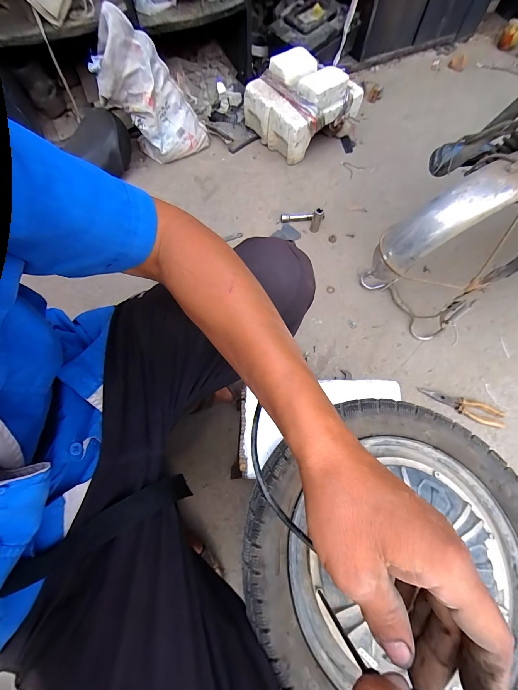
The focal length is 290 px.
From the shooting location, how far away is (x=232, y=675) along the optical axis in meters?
0.28

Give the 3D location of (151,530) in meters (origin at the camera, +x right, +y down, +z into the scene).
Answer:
(-0.127, 0.218, 0.344)

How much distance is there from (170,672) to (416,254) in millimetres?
606

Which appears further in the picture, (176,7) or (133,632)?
(176,7)

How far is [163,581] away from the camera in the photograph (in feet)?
1.03

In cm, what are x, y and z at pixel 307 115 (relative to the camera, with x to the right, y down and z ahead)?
(14.7, -70.9, 85.5)

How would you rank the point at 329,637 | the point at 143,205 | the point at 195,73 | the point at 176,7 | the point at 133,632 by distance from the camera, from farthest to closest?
the point at 195,73, the point at 176,7, the point at 329,637, the point at 133,632, the point at 143,205

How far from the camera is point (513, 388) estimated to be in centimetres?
70.3

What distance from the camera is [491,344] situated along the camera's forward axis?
2.439ft

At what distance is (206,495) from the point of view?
0.62m

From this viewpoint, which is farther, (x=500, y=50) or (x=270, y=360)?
(x=500, y=50)

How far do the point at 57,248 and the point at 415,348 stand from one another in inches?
30.35

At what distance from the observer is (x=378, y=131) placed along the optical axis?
39.85 inches

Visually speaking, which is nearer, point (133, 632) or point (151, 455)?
point (133, 632)

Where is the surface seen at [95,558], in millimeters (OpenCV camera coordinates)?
(-175, 226, 311)

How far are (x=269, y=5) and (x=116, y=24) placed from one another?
847 mm

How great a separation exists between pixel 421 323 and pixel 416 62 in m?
1.32

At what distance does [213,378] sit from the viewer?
408 mm

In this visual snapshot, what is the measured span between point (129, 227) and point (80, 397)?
0.22m

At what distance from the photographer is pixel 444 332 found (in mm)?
745

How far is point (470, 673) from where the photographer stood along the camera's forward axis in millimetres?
163

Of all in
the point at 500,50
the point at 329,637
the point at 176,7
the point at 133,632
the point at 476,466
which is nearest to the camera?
the point at 133,632

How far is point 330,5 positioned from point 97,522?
200.8 cm
